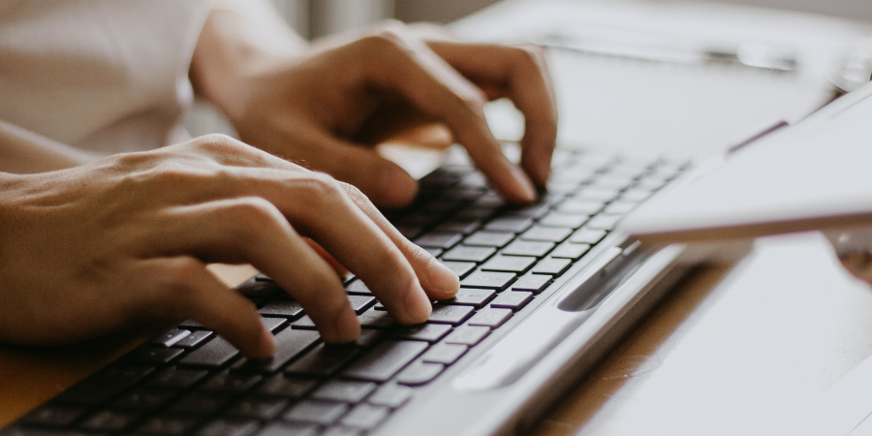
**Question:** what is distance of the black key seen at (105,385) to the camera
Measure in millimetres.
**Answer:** 399 mm

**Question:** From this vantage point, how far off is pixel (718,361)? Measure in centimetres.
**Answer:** 43.9 cm

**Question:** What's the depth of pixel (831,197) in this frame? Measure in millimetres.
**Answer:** 370 mm

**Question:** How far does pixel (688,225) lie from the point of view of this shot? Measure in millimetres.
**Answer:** 366 mm

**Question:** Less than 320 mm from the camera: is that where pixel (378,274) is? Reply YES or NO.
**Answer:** NO

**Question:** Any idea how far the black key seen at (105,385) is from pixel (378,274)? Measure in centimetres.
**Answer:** 10.1 cm

